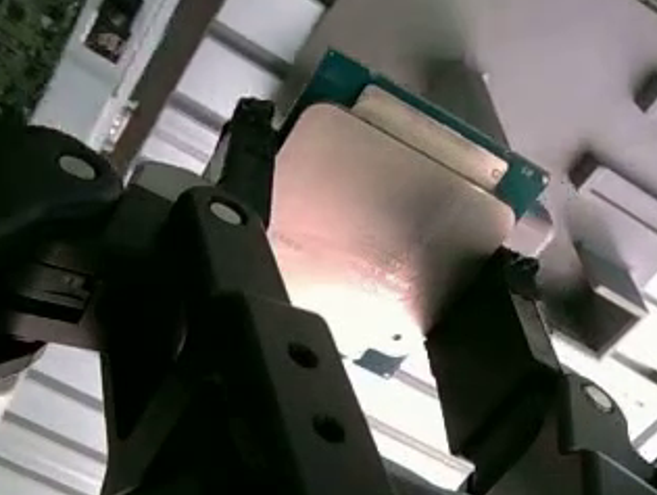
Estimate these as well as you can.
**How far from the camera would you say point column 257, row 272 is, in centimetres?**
Roughly 10.0 cm

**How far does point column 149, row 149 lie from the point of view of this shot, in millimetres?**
Roughly 415 mm

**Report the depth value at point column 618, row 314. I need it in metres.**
Roughly 0.418 m

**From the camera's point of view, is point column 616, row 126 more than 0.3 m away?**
Yes

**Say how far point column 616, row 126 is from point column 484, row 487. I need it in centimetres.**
Roughly 31.2 cm

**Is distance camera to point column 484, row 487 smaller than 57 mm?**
No

